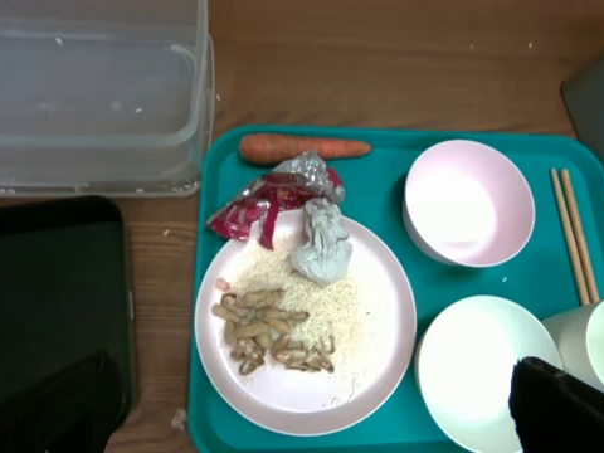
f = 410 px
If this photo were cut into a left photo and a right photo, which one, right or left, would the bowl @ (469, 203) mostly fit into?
right
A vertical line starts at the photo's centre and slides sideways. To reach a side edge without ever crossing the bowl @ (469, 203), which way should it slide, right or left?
left
